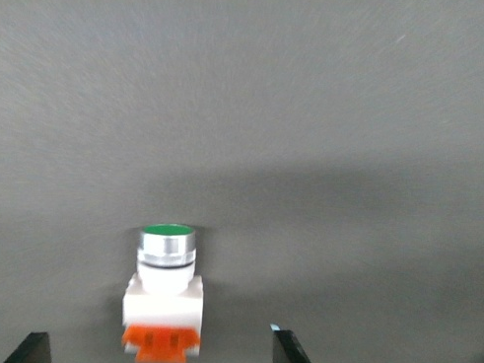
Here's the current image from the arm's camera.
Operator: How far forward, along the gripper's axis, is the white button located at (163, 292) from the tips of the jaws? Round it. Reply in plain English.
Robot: The white button located at (163, 292) lies ahead of the gripper tips, along the gripper axis, by 2 centimeters.
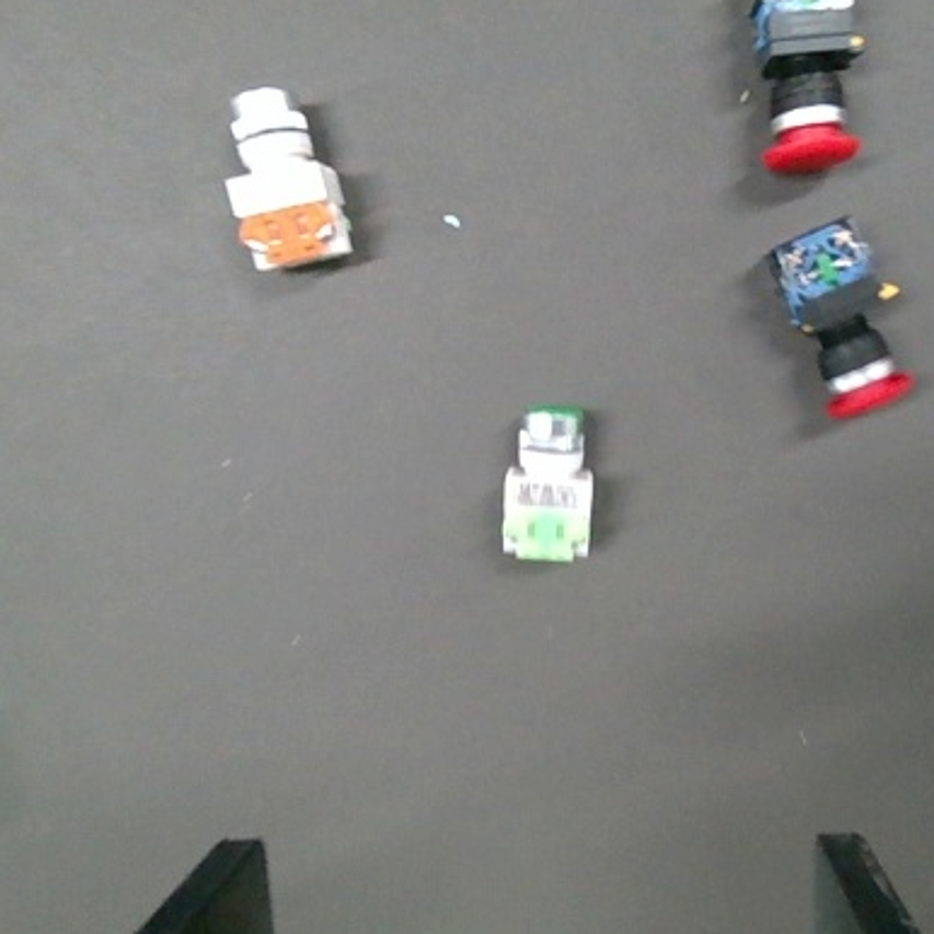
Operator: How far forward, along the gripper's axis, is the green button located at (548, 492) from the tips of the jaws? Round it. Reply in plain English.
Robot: The green button located at (548, 492) lies ahead of the gripper tips, along the gripper axis, by 24 centimeters.
